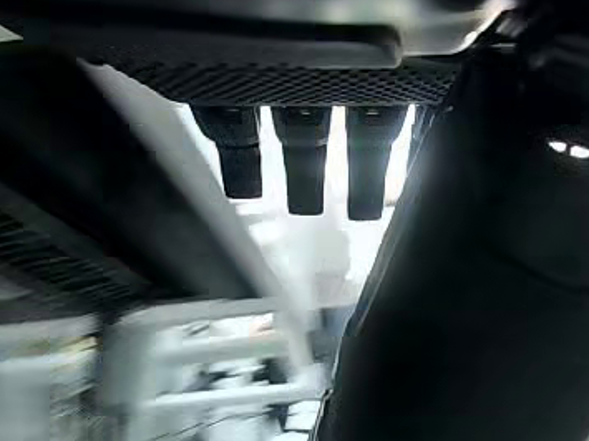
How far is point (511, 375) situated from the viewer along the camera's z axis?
2.43 inches

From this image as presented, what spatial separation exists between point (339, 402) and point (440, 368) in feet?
0.066

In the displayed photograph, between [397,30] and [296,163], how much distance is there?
0.387 feet

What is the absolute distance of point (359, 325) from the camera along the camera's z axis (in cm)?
7.2

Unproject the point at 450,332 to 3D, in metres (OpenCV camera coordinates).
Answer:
(0.020, 0.014, 0.062)

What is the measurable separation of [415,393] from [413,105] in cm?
6.9

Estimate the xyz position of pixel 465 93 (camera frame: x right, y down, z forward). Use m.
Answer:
(0.020, -0.015, 0.058)

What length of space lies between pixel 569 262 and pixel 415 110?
0.272ft

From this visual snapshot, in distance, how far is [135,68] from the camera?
80 millimetres

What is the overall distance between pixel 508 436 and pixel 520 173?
0.037 meters

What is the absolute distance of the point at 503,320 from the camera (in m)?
0.059

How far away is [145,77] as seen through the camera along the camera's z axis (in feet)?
0.292

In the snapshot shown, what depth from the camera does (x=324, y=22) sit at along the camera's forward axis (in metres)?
0.055

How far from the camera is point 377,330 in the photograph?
0.069 m

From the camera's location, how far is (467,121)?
5.7 cm

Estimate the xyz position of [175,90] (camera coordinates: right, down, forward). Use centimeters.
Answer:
(-2.3, -2.6, 10.0)

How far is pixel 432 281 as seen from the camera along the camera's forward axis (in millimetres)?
61

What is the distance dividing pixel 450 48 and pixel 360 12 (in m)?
0.013
